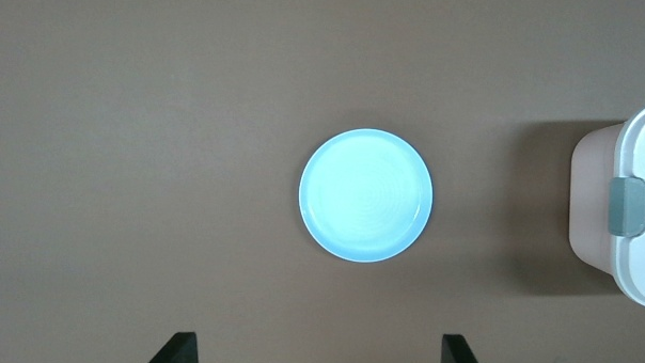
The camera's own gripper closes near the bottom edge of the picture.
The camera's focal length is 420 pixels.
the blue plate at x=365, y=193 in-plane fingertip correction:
39 mm to the right and 35 mm up.
